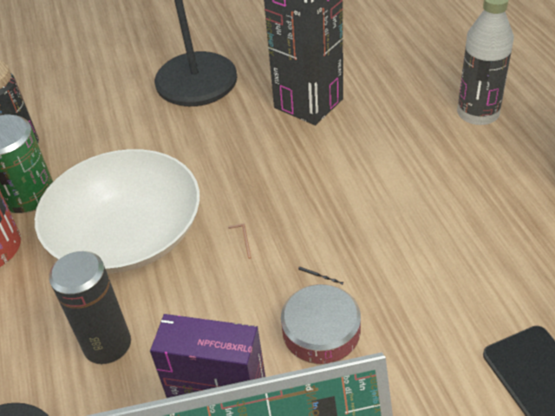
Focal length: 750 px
Tell me the distance from the viewpoint to point (x=271, y=153). Answer: 40.1 inches.
Checking: how far is the can at (x=321, y=323) from my camera right now? Answer: 30.7 inches.
Roughly how far is the can at (x=321, y=323) from the box at (x=205, y=354) in the actual scene? Answer: 7.2 inches.
Distance of the bottle at (x=486, y=65) from the lens? Answer: 37.7 inches.
Need depth of point (x=105, y=154) from the camera. Answer: 37.9 inches.
